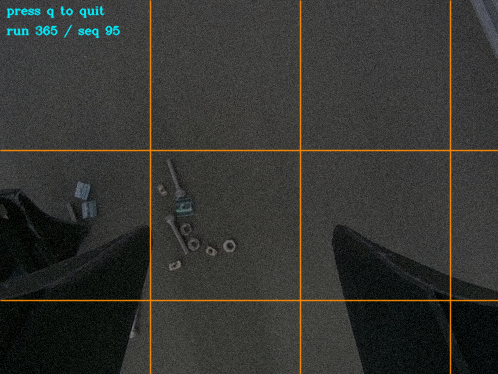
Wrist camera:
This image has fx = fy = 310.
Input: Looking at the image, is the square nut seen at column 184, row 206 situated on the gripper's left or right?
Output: Left
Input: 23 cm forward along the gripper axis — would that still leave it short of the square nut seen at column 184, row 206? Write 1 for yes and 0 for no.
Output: 0
